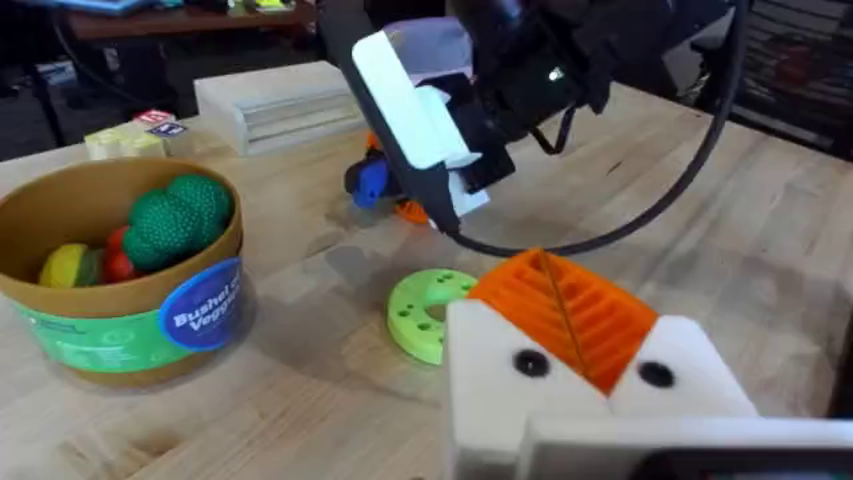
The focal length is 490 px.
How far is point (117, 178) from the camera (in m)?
0.342
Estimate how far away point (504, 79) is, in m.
0.354
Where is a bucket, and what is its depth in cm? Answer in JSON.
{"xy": [113, 332], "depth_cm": 26.4}
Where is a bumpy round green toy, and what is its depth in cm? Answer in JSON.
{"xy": [179, 214], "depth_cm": 29.3}
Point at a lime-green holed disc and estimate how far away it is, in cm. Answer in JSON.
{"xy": [433, 287], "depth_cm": 38.7}
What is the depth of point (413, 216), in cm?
48.9
